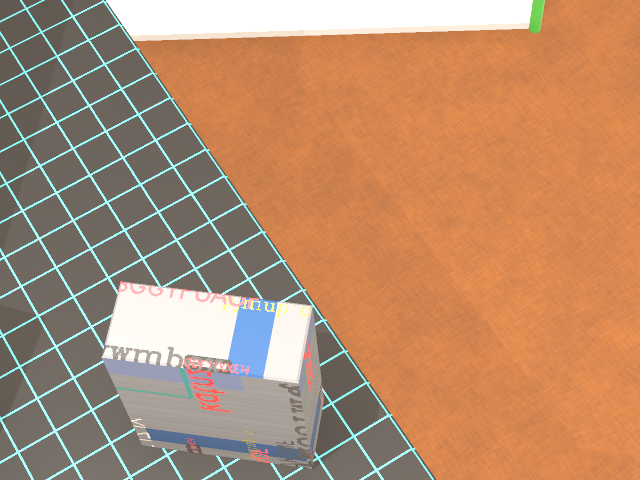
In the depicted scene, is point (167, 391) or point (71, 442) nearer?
point (167, 391)

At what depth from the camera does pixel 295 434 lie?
51.9 cm

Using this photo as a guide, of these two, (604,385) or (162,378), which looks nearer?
(162,378)

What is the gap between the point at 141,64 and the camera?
2.139 ft

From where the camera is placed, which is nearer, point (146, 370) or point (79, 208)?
point (146, 370)

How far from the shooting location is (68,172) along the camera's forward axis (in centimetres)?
62.5

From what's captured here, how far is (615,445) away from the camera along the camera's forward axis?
1.47 meters

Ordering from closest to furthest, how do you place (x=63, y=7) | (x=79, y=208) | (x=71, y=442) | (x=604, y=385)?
(x=71, y=442) → (x=79, y=208) → (x=63, y=7) → (x=604, y=385)

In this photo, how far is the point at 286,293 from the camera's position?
0.59 metres

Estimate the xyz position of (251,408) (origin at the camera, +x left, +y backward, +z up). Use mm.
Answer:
(25, -502, -62)

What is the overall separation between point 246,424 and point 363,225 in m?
1.10

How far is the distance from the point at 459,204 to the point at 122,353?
45.77 inches

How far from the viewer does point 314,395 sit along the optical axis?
528mm

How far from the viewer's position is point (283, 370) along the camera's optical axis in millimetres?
474

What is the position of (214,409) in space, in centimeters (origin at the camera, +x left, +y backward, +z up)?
(3.9, -50.9, -6.3)

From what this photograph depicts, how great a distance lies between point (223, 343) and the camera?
480 millimetres

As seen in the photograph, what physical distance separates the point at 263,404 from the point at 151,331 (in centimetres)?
4.9

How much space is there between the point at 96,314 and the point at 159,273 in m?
0.03

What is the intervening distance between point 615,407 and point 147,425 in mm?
1032

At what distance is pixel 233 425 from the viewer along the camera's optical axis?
0.52 m

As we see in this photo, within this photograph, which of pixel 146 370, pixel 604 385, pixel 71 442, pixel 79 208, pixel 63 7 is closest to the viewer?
pixel 146 370

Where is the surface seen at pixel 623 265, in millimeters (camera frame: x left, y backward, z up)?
(-347, -1568, -29)

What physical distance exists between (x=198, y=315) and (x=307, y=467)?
0.10 metres
